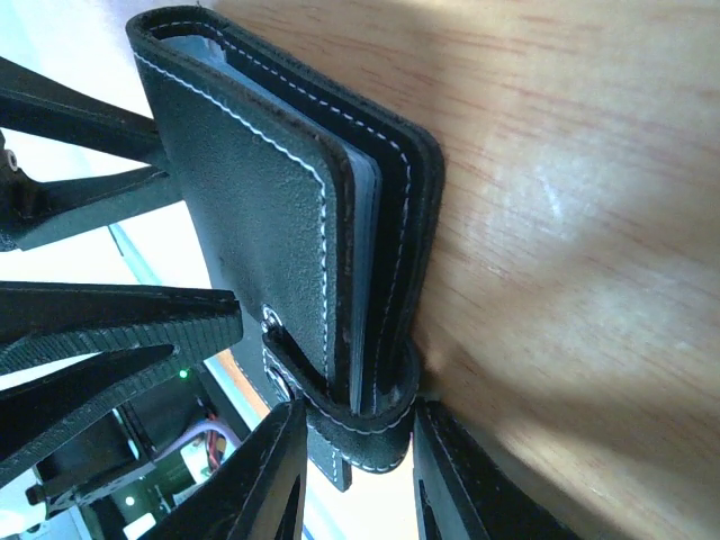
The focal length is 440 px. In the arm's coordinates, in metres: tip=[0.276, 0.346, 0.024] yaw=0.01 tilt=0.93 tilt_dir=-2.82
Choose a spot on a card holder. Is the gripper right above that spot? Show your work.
Card holder: at (266, 140)
Where the gripper would land: (359, 423)
Offset right in the image ≈ -0.014 m
Offset up in the image ≈ 0.061 m
Image right, in the arm's axes = (cos(yaw), sin(yaw)) = (cos(0.01), sin(0.01)) = (1.000, 0.010)
Image up, in the arm's axes = (-sin(yaw), cos(yaw)) = (-0.010, 1.000)
Move = offset right · image right + offset up · image up = -0.014 · (1.000, 0.010) + 0.061 · (-0.010, 1.000) = (-0.015, 0.061) m
New position = tip + move = (0.276, 0.346) + (-0.015, 0.061) = (0.261, 0.407) m
Length of the move = √((-0.015)² + 0.061²) = 0.063 m
Lined up (within 0.02 m)? 0.063 ≥ 0.02, so no
